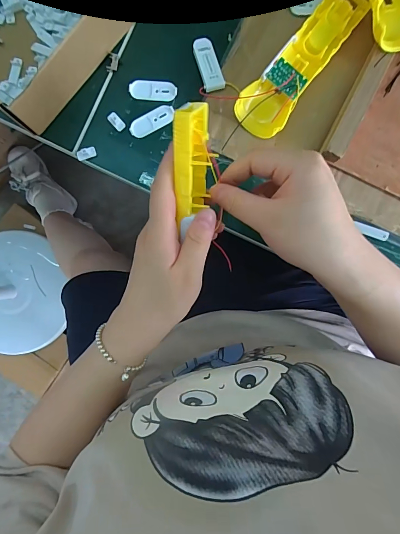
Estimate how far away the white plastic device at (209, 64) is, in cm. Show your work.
Edges: (200, 38), (216, 91)
Physical size ≈ 5.7 cm
Size in the image = √((216 - 200)² + (91 - 38)²) = 55 px
Focal length ≈ 330 px
Depth = focal length × physical size / size in the image = 330 × 5.7 / 55 = 34.2 cm
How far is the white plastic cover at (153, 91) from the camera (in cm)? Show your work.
Edges: (128, 89), (177, 92)
Physical size ≈ 5.2 cm
Size in the image = √((177 - 128)² + (92 - 89)²) = 49 px
Depth = focal length × physical size / size in the image = 330 × 5.2 / 49 = 35.0 cm
